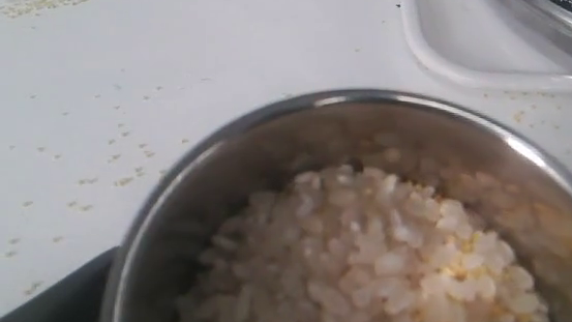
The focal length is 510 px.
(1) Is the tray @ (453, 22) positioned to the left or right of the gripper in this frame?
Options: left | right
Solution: right
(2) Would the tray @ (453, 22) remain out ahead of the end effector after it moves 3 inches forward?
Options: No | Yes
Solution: Yes
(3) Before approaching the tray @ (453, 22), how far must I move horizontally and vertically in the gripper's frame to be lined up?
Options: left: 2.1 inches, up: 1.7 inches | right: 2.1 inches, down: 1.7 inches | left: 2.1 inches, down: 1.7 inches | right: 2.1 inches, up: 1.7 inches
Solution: right: 2.1 inches, up: 1.7 inches
